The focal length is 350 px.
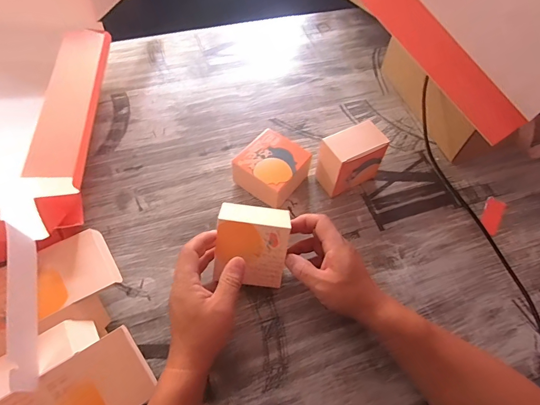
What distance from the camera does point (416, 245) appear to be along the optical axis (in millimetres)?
510

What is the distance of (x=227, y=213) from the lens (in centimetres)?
42.6

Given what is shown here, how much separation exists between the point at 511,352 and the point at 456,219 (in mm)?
195

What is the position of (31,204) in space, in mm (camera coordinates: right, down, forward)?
(-277, 2, 423)

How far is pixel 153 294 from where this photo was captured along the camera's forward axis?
464mm

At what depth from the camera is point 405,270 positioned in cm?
49.0

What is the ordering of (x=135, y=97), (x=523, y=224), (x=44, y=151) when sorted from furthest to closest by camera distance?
(x=135, y=97) → (x=523, y=224) → (x=44, y=151)

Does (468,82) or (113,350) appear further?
(468,82)

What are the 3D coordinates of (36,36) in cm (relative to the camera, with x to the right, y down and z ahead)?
(-40.2, -28.6, 63.5)

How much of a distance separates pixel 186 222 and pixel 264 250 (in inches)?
6.23

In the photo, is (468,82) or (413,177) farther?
(413,177)

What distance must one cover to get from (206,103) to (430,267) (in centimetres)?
46.7

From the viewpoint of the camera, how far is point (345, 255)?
39.5 cm

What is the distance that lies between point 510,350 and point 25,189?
24.91 inches

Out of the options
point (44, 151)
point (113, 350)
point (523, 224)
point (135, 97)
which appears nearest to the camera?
point (113, 350)

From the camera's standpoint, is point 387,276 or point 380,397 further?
point 387,276

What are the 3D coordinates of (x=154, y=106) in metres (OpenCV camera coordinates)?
(-0.206, -0.172, 0.647)

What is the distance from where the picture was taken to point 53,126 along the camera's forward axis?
1.571 ft

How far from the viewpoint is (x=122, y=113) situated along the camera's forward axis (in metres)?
0.636

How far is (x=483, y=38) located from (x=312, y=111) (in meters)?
0.342

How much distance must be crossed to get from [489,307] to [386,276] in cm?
14.2

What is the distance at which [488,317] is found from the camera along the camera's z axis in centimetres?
45.7

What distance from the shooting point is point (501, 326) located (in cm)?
45.3
